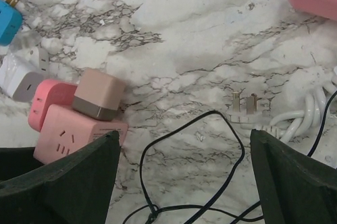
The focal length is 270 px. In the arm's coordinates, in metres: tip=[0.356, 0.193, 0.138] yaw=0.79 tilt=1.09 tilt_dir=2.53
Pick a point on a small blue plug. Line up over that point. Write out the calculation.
Small blue plug: pixel (0, 19)
Where the gripper would land: (230, 145)
Error right in the picture ≈ -0.315 m
Error up in the picture ≈ 0.182 m
Picture right, in the arm's axes = (cos(yaw), sin(yaw)) = (cos(0.79), sin(0.79)) = (0.704, 0.710)
Picture up, in the arm's axes = (-sin(yaw), cos(yaw)) = (-0.710, 0.704)
Move = error right × picture right + error up × picture up = -0.315 × (0.704, 0.710) + 0.182 × (-0.710, 0.704) = (-0.351, -0.096) m
Goal = tip + move = (0.356, 0.193) + (-0.351, -0.096) = (0.005, 0.097) m
Length of the move = √((-0.351)² + (-0.096)²) = 0.364 m
Lined up to begin with (within 0.02 m)? 0.364 ≥ 0.02, so no
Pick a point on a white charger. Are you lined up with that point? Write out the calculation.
White charger: pixel (18, 77)
Where the gripper would land: (230, 145)
Error right in the picture ≈ -0.236 m
Error up in the picture ≈ 0.082 m
Picture right, in the arm's axes = (cos(yaw), sin(yaw)) = (cos(0.79), sin(0.79)) = (0.704, 0.710)
Picture up, in the arm's axes = (-sin(yaw), cos(yaw)) = (-0.710, 0.704)
Move = error right × picture right + error up × picture up = -0.236 × (0.704, 0.710) + 0.082 × (-0.710, 0.704) = (-0.224, -0.110) m
Goal = tip + move = (0.356, 0.193) + (-0.224, -0.110) = (0.132, 0.083) m
Length of the move = √((-0.224)² + (-0.110)²) = 0.250 m
Lined up (within 0.02 m)? 0.250 ≥ 0.02, so no
